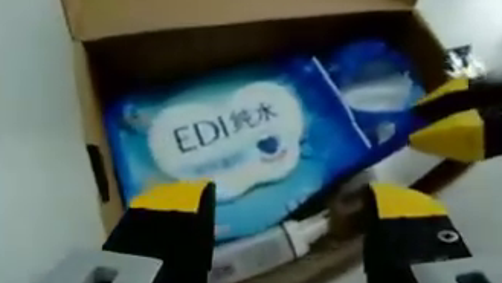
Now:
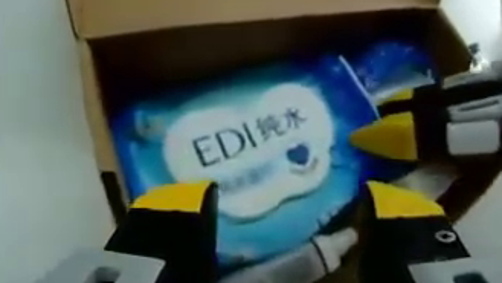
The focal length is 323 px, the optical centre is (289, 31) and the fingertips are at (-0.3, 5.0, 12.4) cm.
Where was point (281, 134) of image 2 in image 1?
[252, 126]
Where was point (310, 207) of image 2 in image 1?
[279, 193]
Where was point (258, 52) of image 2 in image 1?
[239, 53]
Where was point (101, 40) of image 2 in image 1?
[96, 42]
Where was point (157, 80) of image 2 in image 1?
[146, 77]
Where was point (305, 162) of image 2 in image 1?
[274, 152]
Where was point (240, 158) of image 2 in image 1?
[214, 146]
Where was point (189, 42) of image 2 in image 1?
[176, 44]
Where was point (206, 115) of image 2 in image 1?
[187, 108]
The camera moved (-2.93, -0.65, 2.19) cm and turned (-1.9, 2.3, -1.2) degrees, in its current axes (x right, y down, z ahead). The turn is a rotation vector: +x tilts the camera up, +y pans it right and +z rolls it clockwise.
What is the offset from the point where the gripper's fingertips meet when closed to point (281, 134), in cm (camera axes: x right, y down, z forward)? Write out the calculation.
Match in image 1: (252, 126)
Lens distortion: small
Without the rotation = (252, 126) rotated by (1.9, -2.3, 1.2) degrees = (237, 114)
Shift in x = 237 - 281 = -44 px
Pixels from centre = 237 - 289 = -52 px
Depth = (focal length · move right - pixels from centre · move ahead) / shift = (323 · (-2.93) - (-52) · 2.19) / (-44) = (-946.39 - (-113.88)) / (-44) = -832.51 / (-44) = 18.9 cm
Right of the camera ≈ -0.5 cm
Down from the camera ≈ 6.3 cm
Offset = (right, down, depth) - fingertips = (-0.5, 6.3, 18.9) - (-0.3, 5.0, 12.4) = (-0.2, 1.3, 6.5) cm
Is that point where the fingertips would close? no
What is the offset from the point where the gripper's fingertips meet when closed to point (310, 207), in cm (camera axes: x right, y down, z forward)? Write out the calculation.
Match in image 1: (279, 193)
Lens distortion: too large to triangulate
Depth ≈ 17.4 cm
Right of the camera ≈ 1.2 cm
Down from the camera ≈ 10.6 cm
Offset = (right, down, depth) - fingertips = (1.2, 10.6, 17.4) - (-0.3, 5.0, 12.4) = (1.5, 5.6, 5.0) cm
Is that point where the fingertips would close? no
